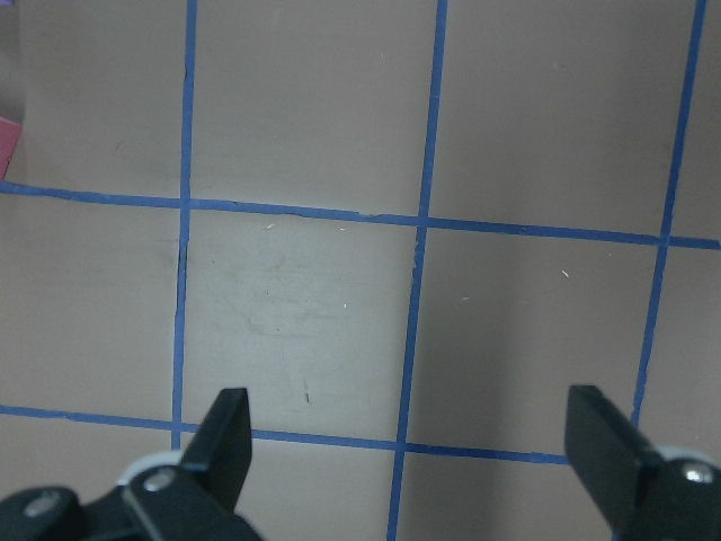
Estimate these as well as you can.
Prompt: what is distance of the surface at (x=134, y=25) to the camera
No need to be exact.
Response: about 0.51 m

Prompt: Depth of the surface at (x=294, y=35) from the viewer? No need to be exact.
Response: about 0.50 m

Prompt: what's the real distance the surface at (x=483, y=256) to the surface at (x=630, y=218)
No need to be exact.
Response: about 0.15 m

